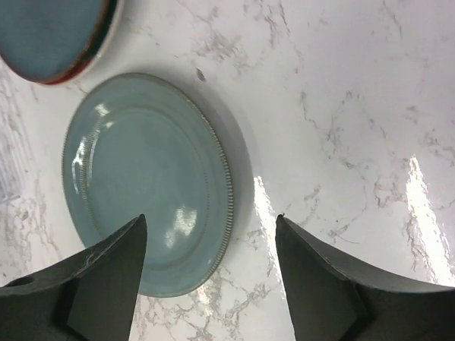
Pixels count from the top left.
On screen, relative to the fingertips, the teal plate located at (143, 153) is higher.
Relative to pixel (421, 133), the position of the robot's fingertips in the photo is lower.
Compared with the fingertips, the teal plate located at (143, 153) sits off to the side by 2.6 inches to the left.
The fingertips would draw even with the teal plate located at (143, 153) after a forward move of 5.1 inches.
